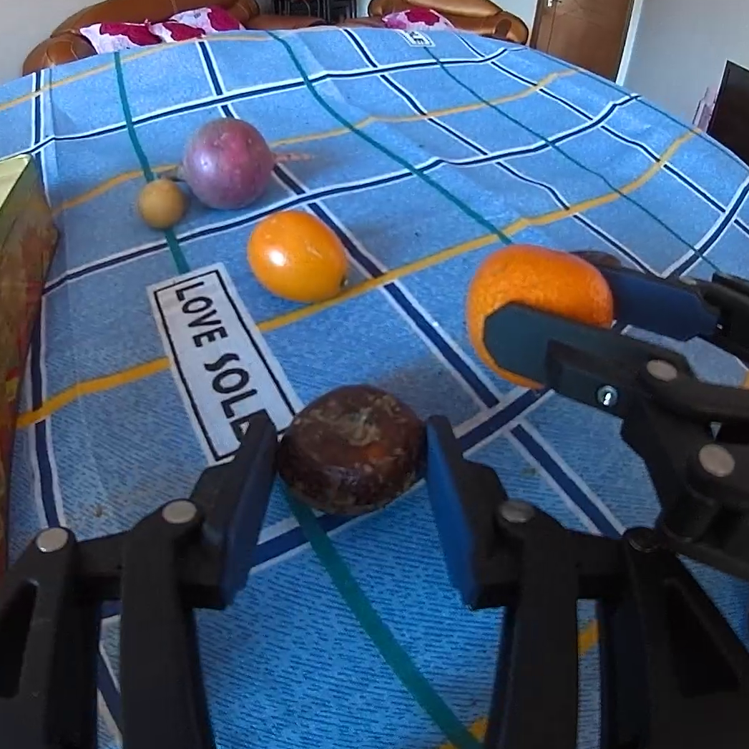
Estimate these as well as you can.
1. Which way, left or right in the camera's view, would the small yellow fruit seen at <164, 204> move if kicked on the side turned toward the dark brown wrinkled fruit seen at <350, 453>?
left
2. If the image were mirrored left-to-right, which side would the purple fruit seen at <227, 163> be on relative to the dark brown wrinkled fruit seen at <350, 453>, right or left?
right
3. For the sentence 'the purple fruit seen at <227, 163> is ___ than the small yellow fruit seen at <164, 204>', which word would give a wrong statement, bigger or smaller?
smaller
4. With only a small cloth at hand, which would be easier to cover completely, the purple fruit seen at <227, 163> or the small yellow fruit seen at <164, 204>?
the small yellow fruit
